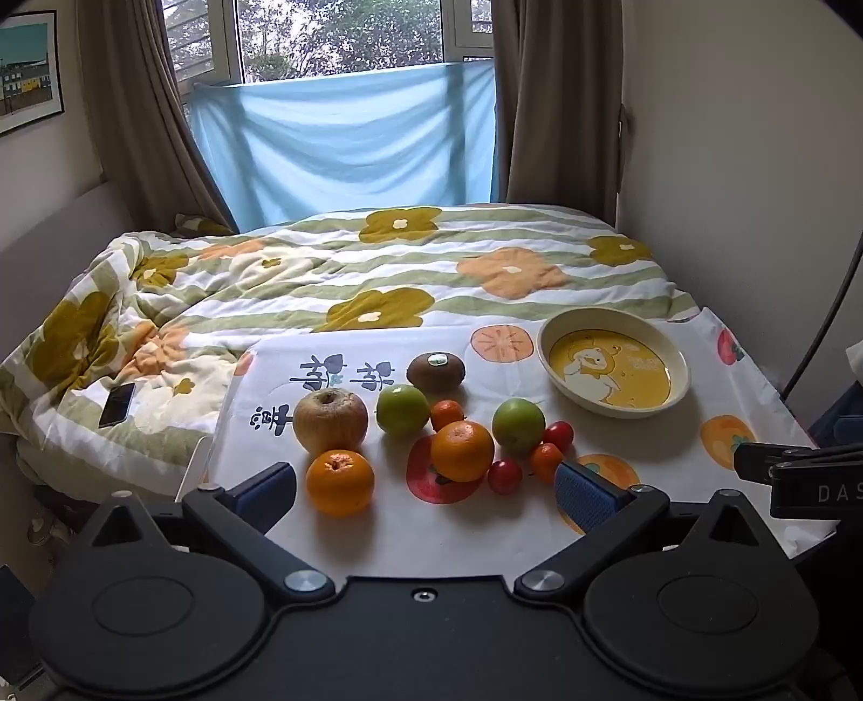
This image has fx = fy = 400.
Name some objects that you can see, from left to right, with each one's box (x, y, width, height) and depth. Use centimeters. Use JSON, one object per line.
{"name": "floral bedspread", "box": [0, 205, 697, 295], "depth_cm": 77.3}
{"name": "black smartphone", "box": [99, 383, 36, 45], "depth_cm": 70.5}
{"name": "light blue cloth", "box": [189, 60, 306, 172], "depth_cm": 144.9}
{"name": "apple", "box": [293, 388, 75, 68], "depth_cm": 35.5}
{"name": "orange fruit", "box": [305, 450, 70, 67], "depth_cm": 32.2}
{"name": "green round fruit", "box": [376, 384, 54, 53], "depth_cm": 38.5}
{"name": "brown kiwi", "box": [406, 352, 59, 42], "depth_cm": 43.7}
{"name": "orange fruit", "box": [430, 400, 35, 31], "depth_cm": 39.3}
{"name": "orange fruit", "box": [431, 421, 64, 61], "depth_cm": 34.7}
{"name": "orange fruit", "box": [470, 325, 64, 38], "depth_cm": 51.7}
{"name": "red cherry tomato", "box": [488, 458, 35, 37], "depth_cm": 34.4}
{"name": "brown curtain", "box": [491, 0, 132, 224], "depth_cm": 110.6}
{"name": "green round fruit", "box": [492, 398, 53, 57], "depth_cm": 36.3}
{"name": "orange fruit", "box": [530, 443, 34, 43], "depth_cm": 34.3}
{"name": "yellow bowl", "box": [538, 307, 152, 112], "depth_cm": 44.8}
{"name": "red cherry tomato", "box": [543, 421, 31, 31], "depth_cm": 37.4}

